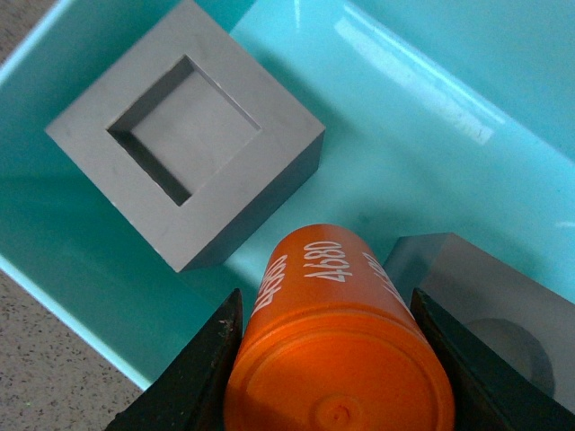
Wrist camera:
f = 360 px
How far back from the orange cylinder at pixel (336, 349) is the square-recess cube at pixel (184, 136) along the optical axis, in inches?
Approximately 4.2 inches

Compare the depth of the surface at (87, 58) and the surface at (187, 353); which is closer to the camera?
The surface at (187, 353)

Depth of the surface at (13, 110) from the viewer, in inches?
Approximately 6.0 inches

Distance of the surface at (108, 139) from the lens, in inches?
Approximately 6.3 inches

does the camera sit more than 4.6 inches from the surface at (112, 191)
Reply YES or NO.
YES

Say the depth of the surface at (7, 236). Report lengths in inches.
Approximately 5.9 inches

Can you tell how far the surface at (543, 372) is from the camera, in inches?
Approximately 5.8 inches

